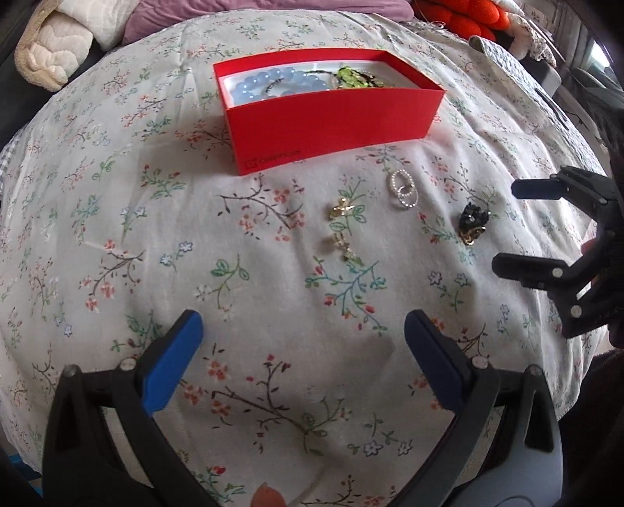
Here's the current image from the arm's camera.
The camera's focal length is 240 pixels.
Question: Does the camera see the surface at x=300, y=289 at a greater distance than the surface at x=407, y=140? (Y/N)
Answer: N

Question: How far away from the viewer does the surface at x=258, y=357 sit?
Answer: 10.6cm from the camera.

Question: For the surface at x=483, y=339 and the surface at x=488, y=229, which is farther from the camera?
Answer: It would be the surface at x=488, y=229.

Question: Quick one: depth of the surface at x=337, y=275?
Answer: I'd say 13.4cm.

